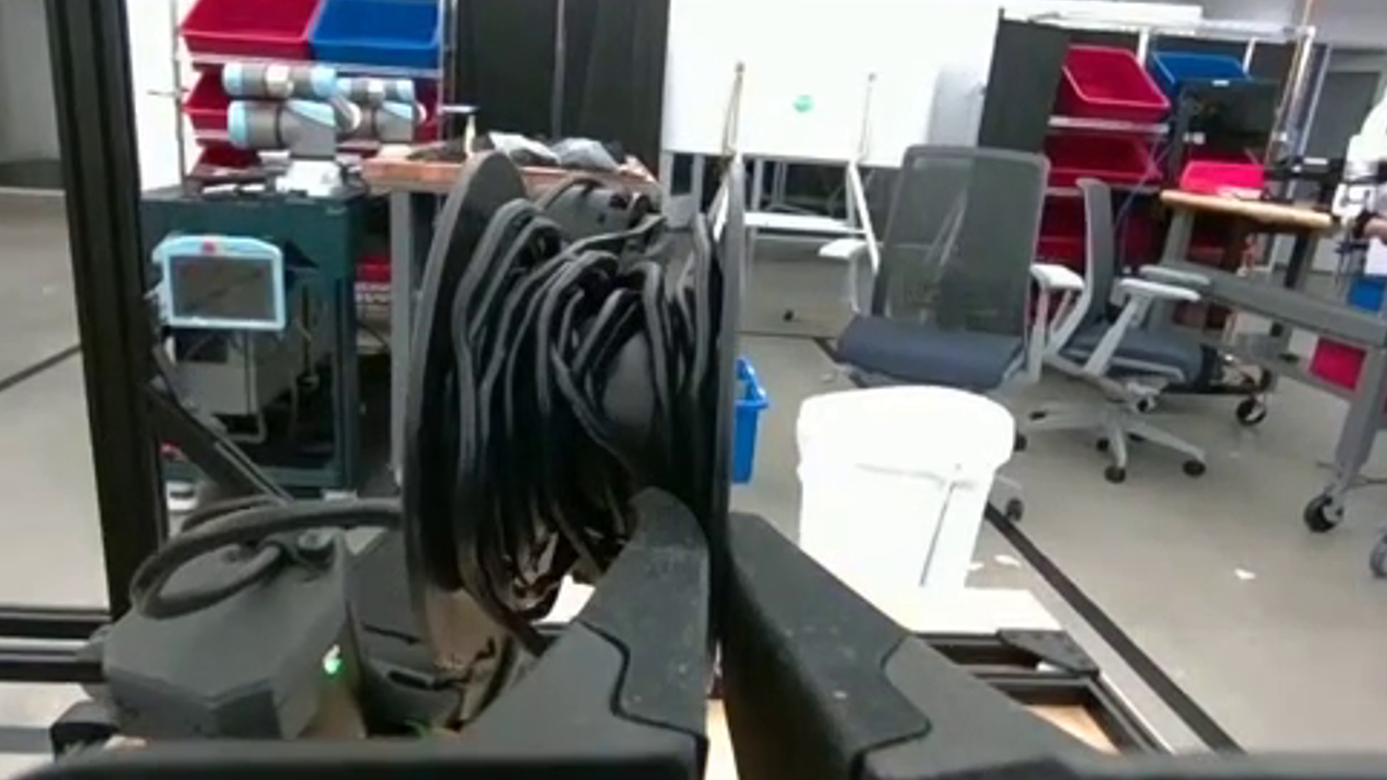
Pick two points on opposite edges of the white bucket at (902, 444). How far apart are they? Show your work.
Actual size ≈ 37.5 cm
Edge pixels: (802, 497), (989, 492)
Apparent size = √((989 − 802)² + (497 − 492)²) = 187 px
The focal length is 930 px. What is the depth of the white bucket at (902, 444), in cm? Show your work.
Depth = focal length × actual size / apparent size = 930 × 37.5 / 187 = 186.5 cm
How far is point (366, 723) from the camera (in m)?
0.33
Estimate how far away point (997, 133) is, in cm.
407.2
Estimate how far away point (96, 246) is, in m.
0.59
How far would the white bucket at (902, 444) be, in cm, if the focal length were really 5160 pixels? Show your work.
Depth = focal length × actual size / apparent size = 5160 × 37.5 / 187 = 1034.8 cm
